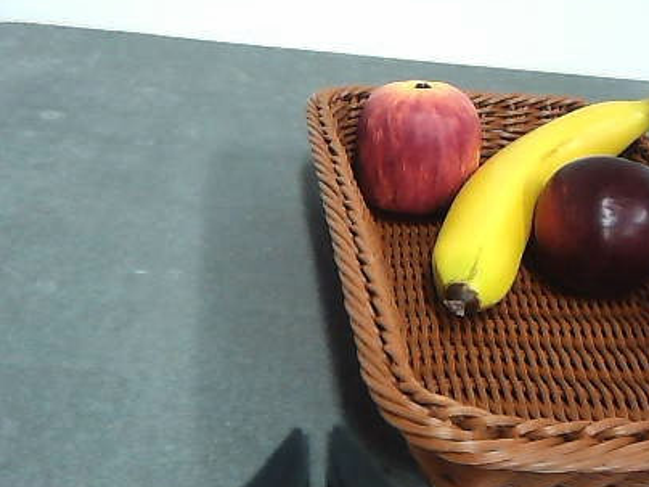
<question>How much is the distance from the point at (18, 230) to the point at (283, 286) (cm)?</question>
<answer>14.4 cm</answer>
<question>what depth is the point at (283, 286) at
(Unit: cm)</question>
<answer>36.2 cm</answer>
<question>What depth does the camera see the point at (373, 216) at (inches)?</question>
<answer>16.2 in</answer>
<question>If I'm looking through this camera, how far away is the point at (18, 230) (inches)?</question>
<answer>15.1 in</answer>
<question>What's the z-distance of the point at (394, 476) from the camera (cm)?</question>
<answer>26.6 cm</answer>
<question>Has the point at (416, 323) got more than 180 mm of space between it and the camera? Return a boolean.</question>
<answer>True</answer>
